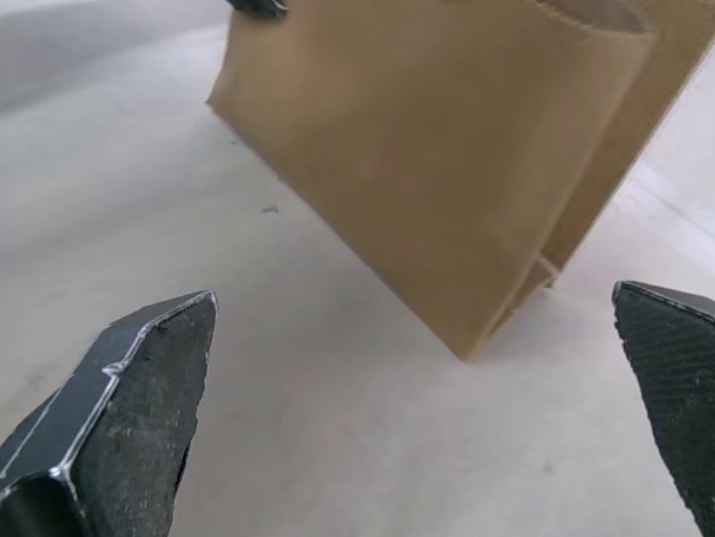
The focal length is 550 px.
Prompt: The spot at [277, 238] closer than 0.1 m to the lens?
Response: No.

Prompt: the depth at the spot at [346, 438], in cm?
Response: 19 cm.

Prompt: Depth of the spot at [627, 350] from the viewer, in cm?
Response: 10 cm.

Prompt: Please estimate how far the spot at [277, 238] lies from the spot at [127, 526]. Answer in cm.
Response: 19 cm.

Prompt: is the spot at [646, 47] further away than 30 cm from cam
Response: No.

